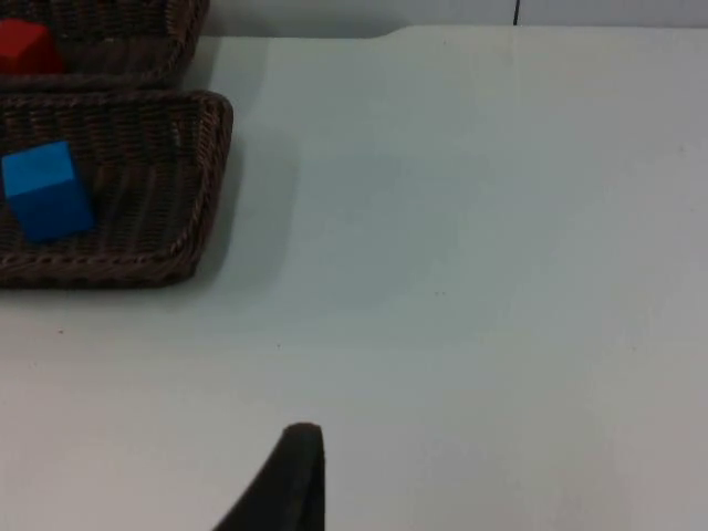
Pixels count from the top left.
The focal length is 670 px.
> Depth ordering question: the point at 374,271 in front of the point at 642,490 relative to the camera?
nope
> What is the distance between the point at 82,122 and the blue cube at 47,191, measured point to point? [centimeters]
Going straight from the point at 82,122 to the blue cube at 47,191 covers 9.9cm.
> At what distance from the camera does the blue cube at 47,191 appear? [centimeters]
The distance from the camera to the blue cube at 47,191 comes out to 49.5cm.
